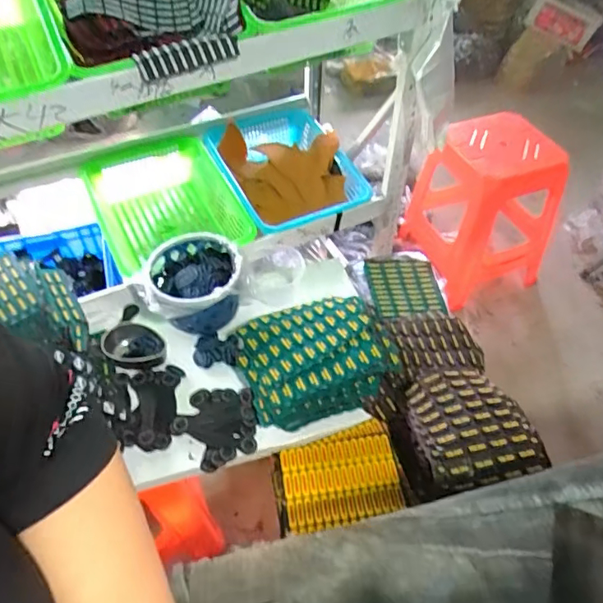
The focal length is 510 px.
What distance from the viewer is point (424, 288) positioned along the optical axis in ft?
3.434

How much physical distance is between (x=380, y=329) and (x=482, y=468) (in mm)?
290

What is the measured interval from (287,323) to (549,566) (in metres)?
0.519

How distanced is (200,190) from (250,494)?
794 mm

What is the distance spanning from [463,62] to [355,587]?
2213 millimetres

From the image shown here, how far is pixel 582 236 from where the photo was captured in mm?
1788

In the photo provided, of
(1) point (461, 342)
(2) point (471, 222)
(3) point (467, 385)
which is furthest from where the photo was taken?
(2) point (471, 222)

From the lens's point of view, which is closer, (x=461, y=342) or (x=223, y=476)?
(x=461, y=342)

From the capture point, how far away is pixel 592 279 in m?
1.746

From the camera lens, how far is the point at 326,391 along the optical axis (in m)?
0.818

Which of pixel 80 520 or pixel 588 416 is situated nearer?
pixel 80 520

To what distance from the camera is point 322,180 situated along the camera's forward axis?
1299 millimetres

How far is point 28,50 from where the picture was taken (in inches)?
34.59

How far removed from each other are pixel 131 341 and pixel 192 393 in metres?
0.164

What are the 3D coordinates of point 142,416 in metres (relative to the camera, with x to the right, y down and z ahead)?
(-0.268, 0.195, 0.862)

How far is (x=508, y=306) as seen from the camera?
5.429 ft

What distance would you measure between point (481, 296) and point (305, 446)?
3.503 feet

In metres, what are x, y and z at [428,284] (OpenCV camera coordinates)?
(0.260, -0.034, 1.045)

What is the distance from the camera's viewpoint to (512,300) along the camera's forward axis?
1705mm

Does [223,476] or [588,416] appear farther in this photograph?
[588,416]

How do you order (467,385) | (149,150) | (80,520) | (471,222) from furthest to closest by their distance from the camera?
1. (471,222)
2. (149,150)
3. (467,385)
4. (80,520)

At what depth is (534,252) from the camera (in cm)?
159.4

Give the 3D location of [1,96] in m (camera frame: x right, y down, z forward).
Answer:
(-0.376, -0.257, 0.640)
